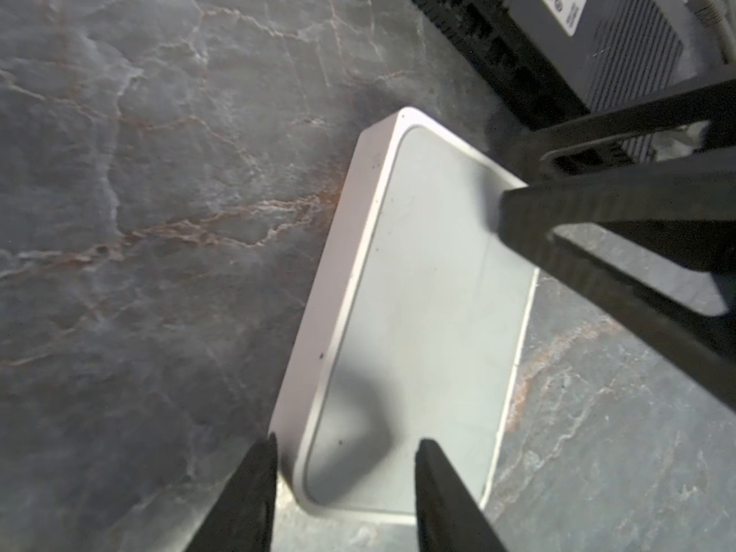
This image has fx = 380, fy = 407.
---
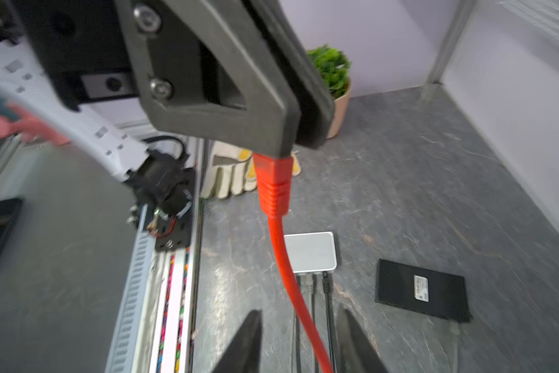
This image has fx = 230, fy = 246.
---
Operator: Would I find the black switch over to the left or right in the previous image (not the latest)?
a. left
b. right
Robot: b
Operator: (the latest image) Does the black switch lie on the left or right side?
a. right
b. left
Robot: a
